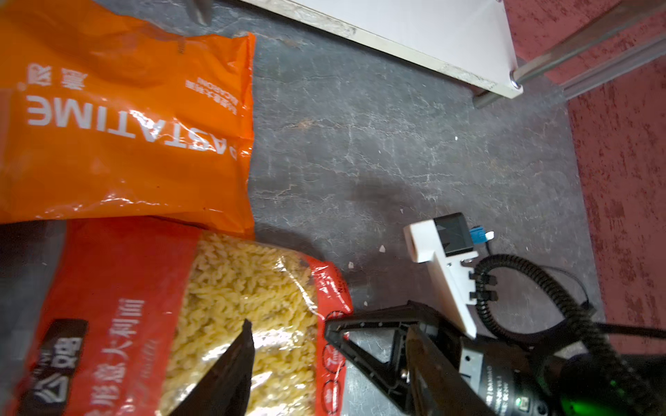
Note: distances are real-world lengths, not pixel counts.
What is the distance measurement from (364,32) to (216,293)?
27.8 cm

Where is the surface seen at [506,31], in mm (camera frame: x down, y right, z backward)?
(-286, 307, -407)

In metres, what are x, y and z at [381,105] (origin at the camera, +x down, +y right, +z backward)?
(-0.134, 0.073, -0.334)

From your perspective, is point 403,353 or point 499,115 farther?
point 499,115

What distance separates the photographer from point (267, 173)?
0.245 m

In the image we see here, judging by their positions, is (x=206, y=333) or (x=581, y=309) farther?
(x=206, y=333)

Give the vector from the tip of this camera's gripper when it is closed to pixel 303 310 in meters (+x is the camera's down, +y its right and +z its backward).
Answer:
(0.027, -0.021, -0.095)

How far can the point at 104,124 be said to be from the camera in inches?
5.81

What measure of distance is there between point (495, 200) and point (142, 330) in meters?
0.494

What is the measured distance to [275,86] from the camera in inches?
10.51

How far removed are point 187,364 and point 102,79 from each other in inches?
7.10

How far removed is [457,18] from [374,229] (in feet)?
1.040

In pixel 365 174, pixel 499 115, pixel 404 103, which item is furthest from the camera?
pixel 499 115

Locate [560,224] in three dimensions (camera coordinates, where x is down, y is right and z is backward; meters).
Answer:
(0.035, 0.490, -0.497)

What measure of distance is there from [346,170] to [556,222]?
1.654 ft

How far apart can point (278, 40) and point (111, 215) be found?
0.799 feet

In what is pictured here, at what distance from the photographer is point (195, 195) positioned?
174mm

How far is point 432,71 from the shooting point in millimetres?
400

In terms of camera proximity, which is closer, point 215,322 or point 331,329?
point 215,322

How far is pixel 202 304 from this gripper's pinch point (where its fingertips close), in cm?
11.3

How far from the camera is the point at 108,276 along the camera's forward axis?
0.149 metres

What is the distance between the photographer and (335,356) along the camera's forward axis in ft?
0.654

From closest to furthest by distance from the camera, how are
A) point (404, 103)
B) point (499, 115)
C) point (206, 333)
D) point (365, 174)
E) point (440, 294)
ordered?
1. point (206, 333)
2. point (440, 294)
3. point (365, 174)
4. point (404, 103)
5. point (499, 115)

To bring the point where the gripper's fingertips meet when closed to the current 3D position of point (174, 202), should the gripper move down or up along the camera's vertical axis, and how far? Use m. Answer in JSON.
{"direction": "up", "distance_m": 0.054}

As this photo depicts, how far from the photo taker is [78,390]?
0.130 m

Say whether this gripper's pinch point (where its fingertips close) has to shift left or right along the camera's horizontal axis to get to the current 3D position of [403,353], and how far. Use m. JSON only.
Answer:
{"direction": "right", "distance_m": 0.057}

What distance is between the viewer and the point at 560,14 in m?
0.498
